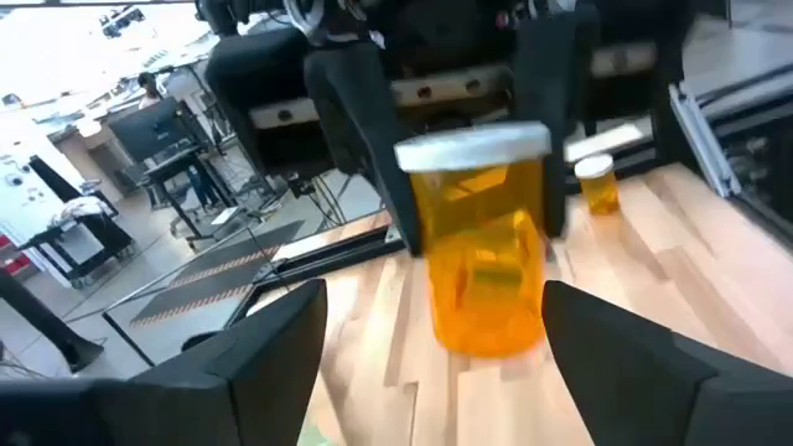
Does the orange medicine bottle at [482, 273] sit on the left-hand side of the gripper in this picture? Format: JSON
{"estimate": false}
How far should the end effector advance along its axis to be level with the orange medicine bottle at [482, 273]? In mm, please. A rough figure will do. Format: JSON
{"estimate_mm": 8}
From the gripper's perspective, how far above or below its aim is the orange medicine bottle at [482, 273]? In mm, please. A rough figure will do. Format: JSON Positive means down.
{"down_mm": -3}
